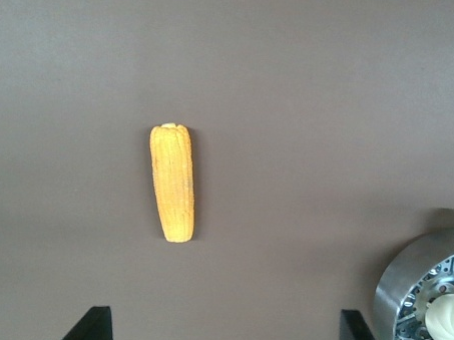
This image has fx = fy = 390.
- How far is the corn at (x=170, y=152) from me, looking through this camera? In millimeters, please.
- 480 millimeters
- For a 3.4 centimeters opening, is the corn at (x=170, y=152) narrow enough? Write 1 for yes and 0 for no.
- 0
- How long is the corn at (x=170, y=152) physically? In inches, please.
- 6.2 inches
